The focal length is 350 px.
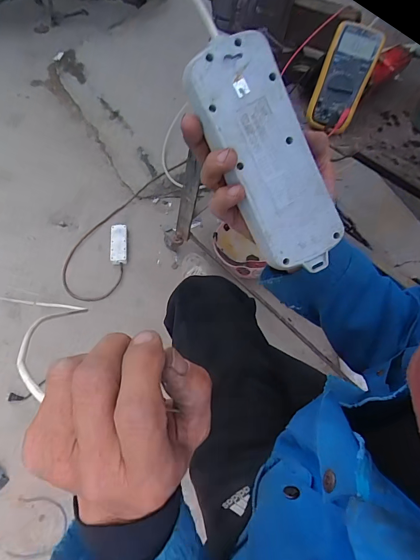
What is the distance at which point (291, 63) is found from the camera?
807 mm

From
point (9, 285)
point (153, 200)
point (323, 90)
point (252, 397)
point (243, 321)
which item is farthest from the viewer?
point (153, 200)

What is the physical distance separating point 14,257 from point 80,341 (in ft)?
1.456

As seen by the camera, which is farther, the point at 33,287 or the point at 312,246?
the point at 33,287

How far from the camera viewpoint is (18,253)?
134.5 cm

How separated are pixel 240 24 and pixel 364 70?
0.409 metres

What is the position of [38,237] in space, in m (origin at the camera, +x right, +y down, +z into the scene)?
(-0.666, -0.165, 1.379)

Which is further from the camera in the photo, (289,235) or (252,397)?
(252,397)

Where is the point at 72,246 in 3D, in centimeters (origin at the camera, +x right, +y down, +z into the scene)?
(-55.0, -13.2, 142.3)

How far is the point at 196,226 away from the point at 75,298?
57.4cm

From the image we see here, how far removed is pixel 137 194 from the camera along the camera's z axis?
61.46 inches

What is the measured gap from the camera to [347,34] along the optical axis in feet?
2.252

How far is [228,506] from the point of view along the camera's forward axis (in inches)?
19.36

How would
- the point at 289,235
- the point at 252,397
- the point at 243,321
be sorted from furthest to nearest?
the point at 243,321 → the point at 252,397 → the point at 289,235

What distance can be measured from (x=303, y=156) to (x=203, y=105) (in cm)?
9.4

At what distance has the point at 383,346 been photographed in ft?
1.374

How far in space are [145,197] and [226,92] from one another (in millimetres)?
1314

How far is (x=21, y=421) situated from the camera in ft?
3.717

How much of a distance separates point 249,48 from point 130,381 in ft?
0.884

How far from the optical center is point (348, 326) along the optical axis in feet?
1.343

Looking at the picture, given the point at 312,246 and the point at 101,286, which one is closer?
the point at 312,246

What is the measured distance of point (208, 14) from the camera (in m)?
1.034

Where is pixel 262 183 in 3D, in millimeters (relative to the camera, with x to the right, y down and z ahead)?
(44, -82, 301)
